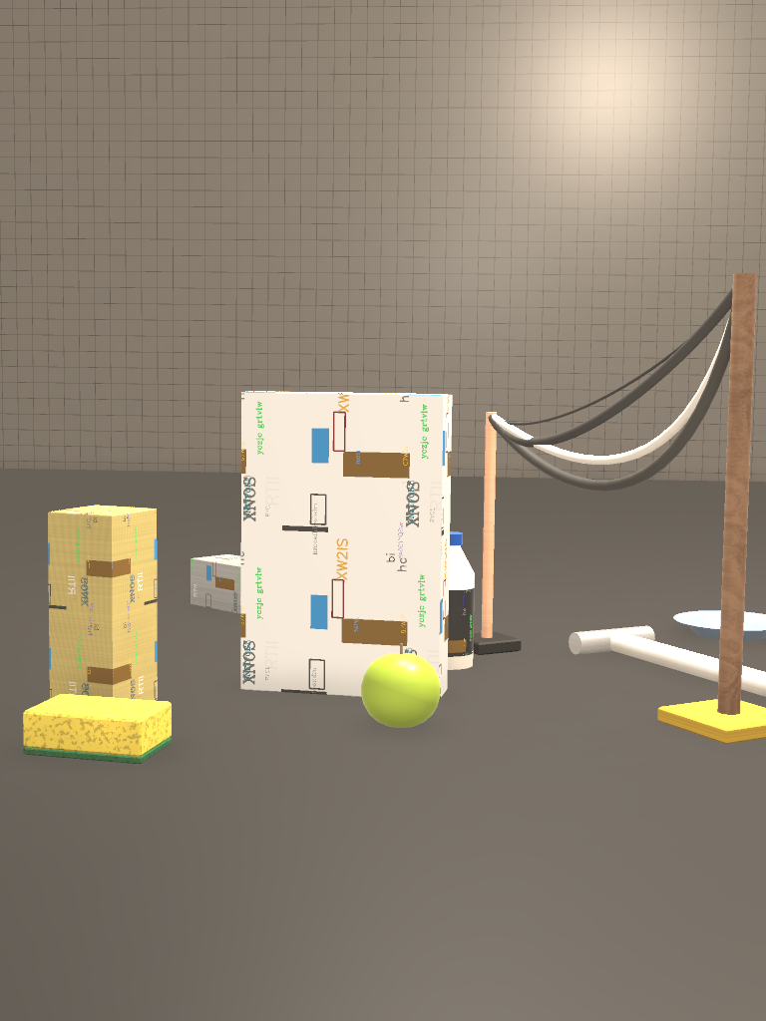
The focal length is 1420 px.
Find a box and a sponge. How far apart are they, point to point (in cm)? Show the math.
Box: at (103, 602), depth ≈ 129.1 cm
Sponge: at (98, 728), depth ≈ 121.8 cm
Gap across the image ≈ 10.4 cm
Depth gap = 129.1 − 121.8 = 7.3 cm
Total distance = √(gap across the image² + depth gap²) = √(10.4² + 7.3²) = 12.7 cm
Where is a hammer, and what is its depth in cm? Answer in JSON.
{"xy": [659, 654], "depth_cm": 163.0}
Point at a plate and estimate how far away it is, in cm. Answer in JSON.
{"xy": [713, 621], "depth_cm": 189.5}
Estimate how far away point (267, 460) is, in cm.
146.7
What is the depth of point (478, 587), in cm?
221.9
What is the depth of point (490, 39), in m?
4.39
